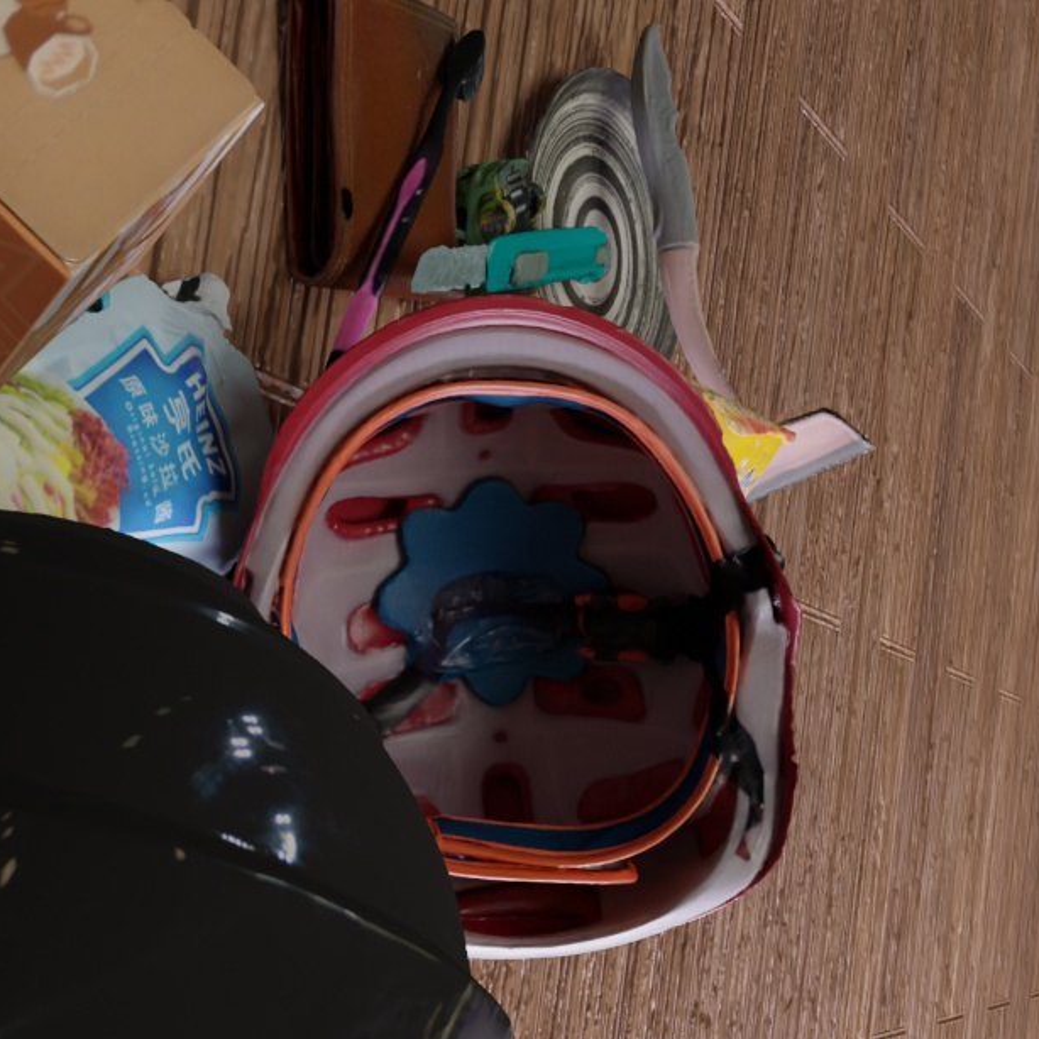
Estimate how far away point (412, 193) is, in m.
0.62
